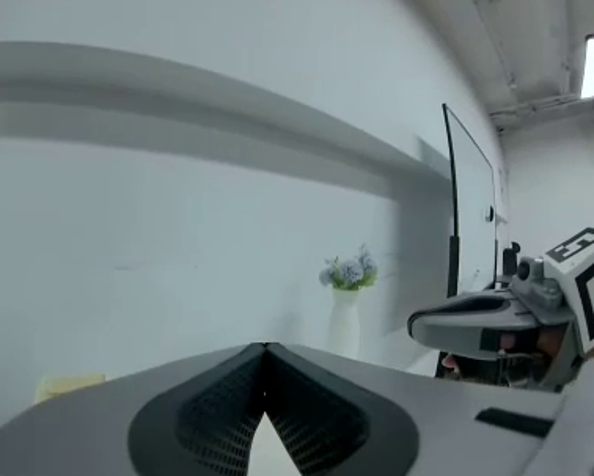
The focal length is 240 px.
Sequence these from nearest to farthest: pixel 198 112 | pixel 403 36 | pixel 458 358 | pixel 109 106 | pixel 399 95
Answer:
pixel 458 358, pixel 109 106, pixel 198 112, pixel 399 95, pixel 403 36

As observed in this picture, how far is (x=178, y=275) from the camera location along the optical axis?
21.40 inches

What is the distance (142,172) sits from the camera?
0.481 m

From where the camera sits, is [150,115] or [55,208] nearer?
[55,208]

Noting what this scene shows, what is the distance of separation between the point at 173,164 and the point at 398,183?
1.084 meters

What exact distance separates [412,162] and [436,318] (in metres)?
1.049

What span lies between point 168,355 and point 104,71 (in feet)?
2.328

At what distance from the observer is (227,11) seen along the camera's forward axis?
0.434m

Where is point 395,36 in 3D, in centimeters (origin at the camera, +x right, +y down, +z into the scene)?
(57.3, -107.2, 101.7)

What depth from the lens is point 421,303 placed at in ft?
4.599

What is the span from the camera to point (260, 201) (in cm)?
69.0

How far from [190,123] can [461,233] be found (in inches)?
42.40

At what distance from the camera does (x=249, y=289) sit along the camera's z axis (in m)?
0.669

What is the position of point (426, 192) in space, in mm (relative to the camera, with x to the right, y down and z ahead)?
(832, -280, 1435)

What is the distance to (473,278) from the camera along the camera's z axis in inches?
42.70

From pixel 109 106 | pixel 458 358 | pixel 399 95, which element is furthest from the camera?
pixel 399 95

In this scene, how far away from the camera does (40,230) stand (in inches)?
13.26

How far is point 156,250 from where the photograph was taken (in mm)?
509

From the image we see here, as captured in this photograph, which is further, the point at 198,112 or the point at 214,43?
the point at 198,112

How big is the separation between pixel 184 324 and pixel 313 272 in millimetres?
450

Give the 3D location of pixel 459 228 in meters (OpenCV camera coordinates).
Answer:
(0.671, -0.031, 0.903)

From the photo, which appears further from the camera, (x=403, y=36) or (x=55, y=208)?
(x=403, y=36)

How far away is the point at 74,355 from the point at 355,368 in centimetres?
64.4
